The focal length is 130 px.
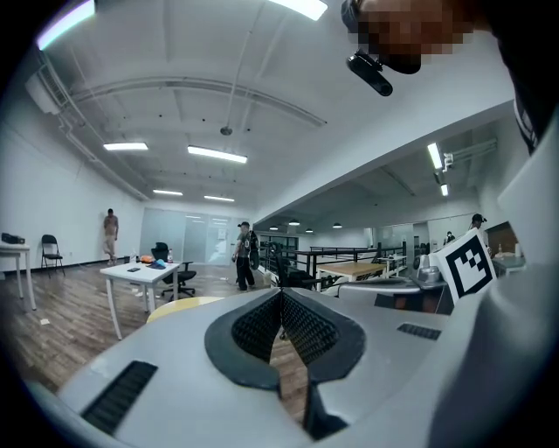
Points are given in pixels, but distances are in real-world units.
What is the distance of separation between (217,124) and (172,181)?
4.34m

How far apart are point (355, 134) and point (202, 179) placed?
5744mm

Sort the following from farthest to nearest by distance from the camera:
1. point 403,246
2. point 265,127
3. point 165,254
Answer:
1. point 403,246
2. point 265,127
3. point 165,254

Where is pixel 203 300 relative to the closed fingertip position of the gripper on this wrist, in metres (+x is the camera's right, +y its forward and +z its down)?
(-0.563, 0.684, 0.499)

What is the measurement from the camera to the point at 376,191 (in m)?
5.03

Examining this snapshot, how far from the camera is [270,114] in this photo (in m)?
2.28

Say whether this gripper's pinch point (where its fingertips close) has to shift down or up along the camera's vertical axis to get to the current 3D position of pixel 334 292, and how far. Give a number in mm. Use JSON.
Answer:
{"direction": "down", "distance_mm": 1489}

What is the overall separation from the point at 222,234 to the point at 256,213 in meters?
1.99

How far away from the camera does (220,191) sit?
612.1cm

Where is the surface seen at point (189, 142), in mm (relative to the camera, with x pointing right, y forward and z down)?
(-2550, 2887, -2257)

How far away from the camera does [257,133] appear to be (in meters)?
2.83

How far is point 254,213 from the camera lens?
22.783 ft

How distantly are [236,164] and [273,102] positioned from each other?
284.4 cm

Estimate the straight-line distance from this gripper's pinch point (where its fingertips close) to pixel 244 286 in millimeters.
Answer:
3422

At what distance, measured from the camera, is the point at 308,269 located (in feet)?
8.10

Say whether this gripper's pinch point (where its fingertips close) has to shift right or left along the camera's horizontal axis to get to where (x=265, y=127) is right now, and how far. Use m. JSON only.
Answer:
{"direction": "left", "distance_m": 0.361}

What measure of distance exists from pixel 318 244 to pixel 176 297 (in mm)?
6918

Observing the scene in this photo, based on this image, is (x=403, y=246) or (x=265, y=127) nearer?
(x=265, y=127)

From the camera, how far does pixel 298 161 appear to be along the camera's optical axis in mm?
3088

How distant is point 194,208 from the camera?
566.6cm

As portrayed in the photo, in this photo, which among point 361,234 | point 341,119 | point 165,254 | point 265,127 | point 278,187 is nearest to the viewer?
point 341,119

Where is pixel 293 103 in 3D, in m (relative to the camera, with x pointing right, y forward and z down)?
(0.221, 1.848, -2.104)

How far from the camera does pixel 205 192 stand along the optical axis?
593.3cm

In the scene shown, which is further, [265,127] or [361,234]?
[361,234]

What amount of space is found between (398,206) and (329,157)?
5538mm

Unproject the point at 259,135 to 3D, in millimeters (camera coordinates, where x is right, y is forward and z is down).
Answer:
(-529, 2893, -2184)

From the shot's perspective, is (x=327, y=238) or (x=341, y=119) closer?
(x=341, y=119)
